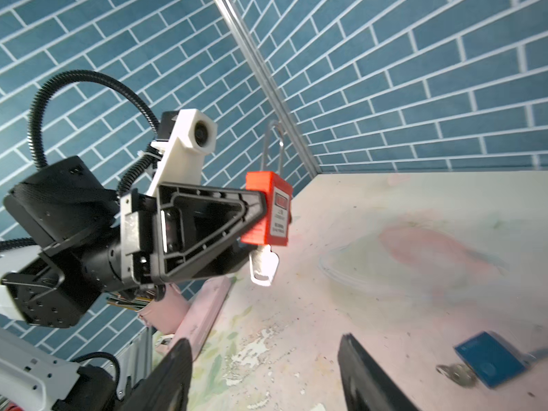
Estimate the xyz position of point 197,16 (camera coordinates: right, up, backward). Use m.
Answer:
(-0.219, 0.502, -0.674)

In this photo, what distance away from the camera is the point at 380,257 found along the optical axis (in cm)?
41.2

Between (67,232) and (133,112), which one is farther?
(133,112)

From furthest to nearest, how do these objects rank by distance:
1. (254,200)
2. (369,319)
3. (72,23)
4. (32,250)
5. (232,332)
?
(72,23) → (232,332) → (369,319) → (32,250) → (254,200)

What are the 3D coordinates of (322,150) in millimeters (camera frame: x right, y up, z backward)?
(164, 173, -811)

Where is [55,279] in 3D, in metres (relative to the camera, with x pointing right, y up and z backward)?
(-0.209, -0.066, -0.209)

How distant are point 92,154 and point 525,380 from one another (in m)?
0.832

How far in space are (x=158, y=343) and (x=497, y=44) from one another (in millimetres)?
809

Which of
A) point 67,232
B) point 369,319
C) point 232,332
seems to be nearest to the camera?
point 67,232

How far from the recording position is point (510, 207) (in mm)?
355

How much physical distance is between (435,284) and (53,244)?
441mm

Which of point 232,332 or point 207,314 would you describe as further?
point 207,314

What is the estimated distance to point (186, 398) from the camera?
8.6cm

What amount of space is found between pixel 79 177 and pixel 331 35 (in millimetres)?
550

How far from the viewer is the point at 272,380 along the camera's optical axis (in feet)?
1.119

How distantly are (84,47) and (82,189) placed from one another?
0.587 m

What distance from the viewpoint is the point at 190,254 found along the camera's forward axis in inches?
5.99

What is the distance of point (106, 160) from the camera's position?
59.7cm

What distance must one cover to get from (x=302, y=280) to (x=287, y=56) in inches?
22.16

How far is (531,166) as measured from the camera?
412 millimetres

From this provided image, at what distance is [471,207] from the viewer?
1.282 feet

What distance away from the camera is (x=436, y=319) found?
29.2 centimetres

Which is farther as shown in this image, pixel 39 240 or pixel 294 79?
pixel 294 79
